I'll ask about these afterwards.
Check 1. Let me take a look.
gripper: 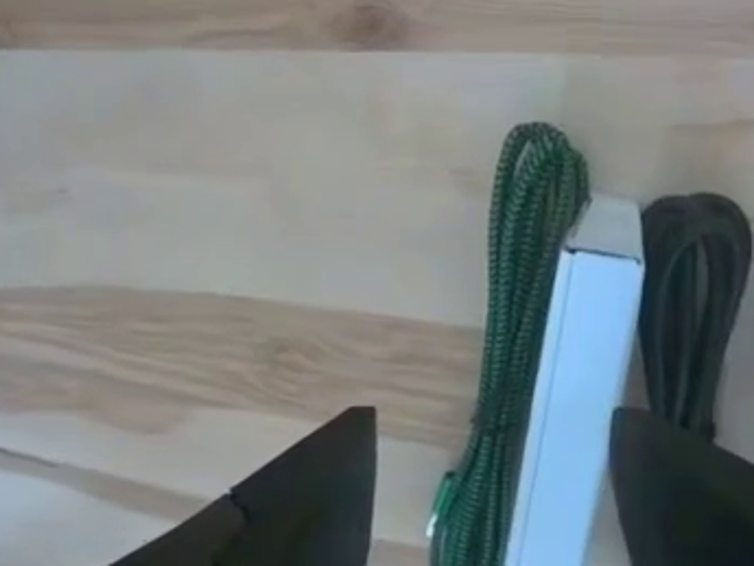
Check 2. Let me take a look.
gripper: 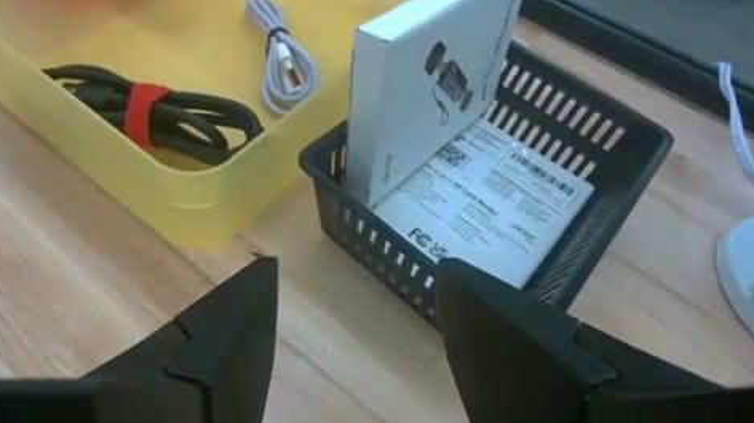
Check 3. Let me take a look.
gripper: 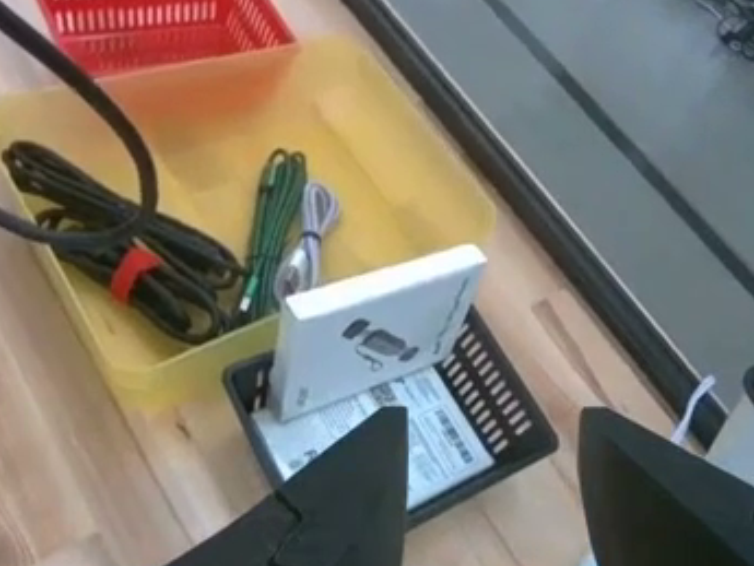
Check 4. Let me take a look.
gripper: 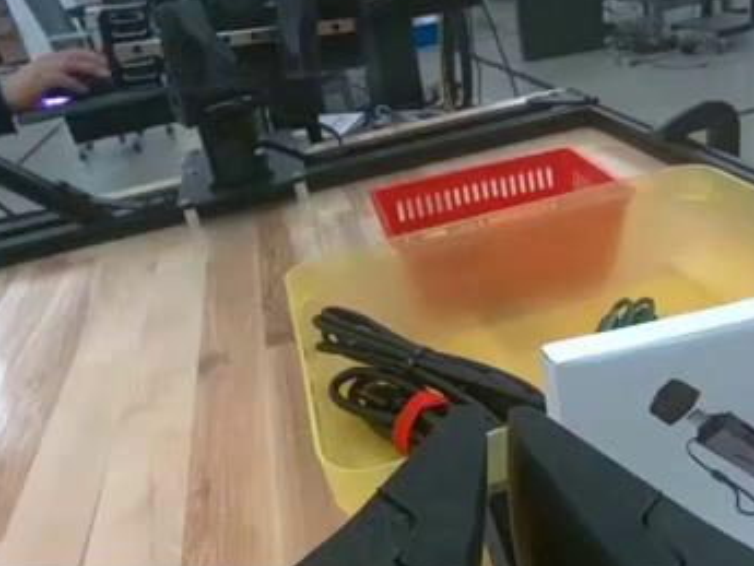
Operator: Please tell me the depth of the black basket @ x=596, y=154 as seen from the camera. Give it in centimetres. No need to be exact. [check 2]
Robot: 27 cm
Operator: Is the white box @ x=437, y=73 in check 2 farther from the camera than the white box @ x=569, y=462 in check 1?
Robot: yes
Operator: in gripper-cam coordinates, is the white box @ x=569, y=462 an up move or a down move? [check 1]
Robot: down
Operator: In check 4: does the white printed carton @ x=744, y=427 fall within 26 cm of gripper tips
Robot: yes
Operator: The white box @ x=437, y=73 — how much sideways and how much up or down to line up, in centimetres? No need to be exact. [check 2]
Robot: 4 cm to the right, 2 cm up
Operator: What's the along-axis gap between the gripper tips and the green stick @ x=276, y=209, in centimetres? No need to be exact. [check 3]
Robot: 37 cm
